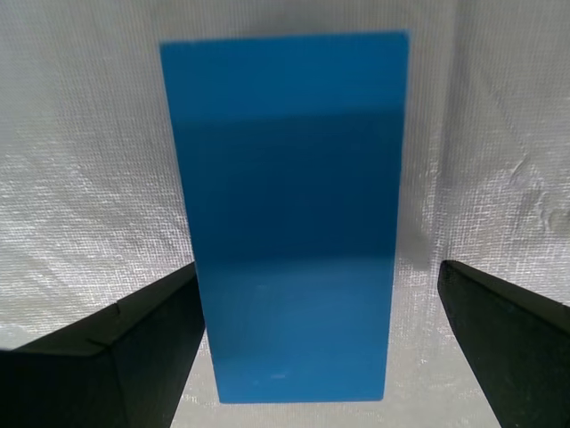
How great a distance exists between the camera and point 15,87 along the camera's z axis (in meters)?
0.095

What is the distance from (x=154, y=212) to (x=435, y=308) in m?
0.096

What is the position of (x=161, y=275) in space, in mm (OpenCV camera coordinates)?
(-43, 19, 116)

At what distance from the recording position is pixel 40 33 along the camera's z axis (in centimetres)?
8.9

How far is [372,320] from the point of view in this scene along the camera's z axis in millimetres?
73

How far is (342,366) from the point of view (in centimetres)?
7.7

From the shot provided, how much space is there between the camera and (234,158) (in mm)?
61

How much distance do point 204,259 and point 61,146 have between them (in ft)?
0.216

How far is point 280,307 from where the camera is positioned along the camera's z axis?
2.82 inches

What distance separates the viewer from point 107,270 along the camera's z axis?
11.6 centimetres

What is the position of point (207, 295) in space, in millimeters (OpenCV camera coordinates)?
(-17, 16, 71)

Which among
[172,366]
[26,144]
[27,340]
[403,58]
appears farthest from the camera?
[27,340]

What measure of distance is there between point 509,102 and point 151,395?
0.109m

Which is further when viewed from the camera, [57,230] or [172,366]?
[57,230]

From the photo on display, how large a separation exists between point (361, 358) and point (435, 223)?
4.9cm

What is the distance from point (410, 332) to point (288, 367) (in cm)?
6.0

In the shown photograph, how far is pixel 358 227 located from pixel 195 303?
0.163 ft

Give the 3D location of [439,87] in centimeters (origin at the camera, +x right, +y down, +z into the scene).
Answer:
(3.8, -3.3, 9.0)

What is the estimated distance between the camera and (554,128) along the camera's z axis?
0.092 meters

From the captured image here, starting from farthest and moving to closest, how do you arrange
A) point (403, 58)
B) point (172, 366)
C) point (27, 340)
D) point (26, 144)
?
1. point (27, 340)
2. point (26, 144)
3. point (172, 366)
4. point (403, 58)

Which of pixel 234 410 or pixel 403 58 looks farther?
pixel 234 410

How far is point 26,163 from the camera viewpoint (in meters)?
0.103

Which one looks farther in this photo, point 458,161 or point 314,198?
point 458,161
